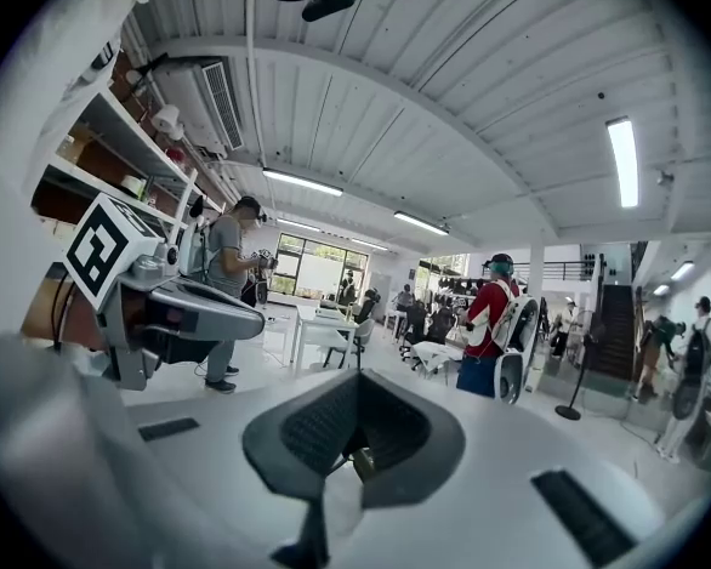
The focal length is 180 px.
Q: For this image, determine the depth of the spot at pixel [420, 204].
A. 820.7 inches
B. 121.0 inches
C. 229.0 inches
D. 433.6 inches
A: B
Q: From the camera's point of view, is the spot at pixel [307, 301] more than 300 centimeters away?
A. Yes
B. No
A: A
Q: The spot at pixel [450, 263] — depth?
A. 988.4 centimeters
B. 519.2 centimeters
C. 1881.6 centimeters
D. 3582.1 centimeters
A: B
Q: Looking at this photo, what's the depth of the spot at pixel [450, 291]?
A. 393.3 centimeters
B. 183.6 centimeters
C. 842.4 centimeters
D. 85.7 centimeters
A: A
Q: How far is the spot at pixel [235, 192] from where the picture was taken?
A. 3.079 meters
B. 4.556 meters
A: A
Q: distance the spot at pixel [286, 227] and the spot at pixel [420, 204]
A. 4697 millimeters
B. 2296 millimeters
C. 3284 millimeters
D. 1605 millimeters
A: C
